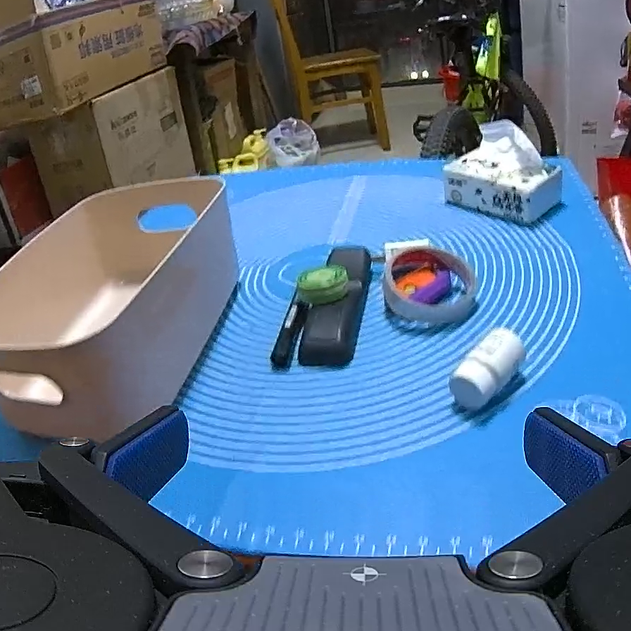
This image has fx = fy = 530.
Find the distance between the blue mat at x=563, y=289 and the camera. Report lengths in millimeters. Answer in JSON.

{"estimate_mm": 500}

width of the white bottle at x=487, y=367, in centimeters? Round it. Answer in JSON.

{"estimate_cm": 4}

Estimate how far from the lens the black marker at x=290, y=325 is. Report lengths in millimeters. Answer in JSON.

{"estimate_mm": 483}

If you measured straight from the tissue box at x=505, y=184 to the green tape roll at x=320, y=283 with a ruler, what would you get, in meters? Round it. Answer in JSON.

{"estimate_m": 0.28}

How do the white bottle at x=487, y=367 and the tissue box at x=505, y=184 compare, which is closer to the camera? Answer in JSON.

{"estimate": "white bottle"}

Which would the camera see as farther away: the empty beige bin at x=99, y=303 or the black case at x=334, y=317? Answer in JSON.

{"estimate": "empty beige bin"}

